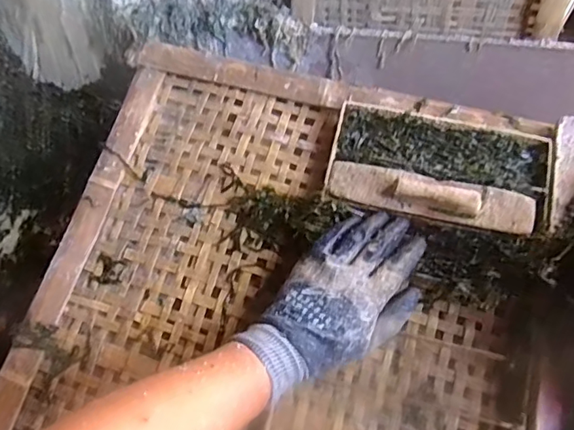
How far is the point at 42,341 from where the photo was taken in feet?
1.755

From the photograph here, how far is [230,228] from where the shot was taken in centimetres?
57.0

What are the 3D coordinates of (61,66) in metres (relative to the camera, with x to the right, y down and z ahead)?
(-0.445, -0.294, 1.029)

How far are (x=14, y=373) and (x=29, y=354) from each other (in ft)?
0.071

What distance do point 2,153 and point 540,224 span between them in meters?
0.793

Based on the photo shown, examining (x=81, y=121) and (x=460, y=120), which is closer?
(x=460, y=120)

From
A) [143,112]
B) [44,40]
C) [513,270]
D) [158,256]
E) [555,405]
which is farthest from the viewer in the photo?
[44,40]

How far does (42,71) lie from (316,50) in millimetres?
578

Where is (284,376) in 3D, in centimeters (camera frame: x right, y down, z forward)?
(-0.2, 13.5, 43.6)

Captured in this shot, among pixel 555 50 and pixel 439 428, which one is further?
pixel 555 50

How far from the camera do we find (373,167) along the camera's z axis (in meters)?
0.559

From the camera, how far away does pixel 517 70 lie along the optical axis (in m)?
0.768

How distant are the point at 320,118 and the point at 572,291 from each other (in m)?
0.322

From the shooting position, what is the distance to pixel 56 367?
1.755 feet

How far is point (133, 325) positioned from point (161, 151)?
0.207 metres

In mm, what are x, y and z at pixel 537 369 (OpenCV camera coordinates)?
(232, 143, 481)

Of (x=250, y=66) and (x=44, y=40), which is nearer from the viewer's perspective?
(x=250, y=66)

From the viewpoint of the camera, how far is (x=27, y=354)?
52.9 cm

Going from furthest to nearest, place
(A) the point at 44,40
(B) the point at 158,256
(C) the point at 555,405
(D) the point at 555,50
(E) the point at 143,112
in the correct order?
(A) the point at 44,40 → (D) the point at 555,50 → (E) the point at 143,112 → (B) the point at 158,256 → (C) the point at 555,405

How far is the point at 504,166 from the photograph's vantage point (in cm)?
55.7

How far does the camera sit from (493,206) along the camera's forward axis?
20.70 inches

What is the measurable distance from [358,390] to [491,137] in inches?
12.10

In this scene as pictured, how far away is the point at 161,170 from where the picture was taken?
0.611m
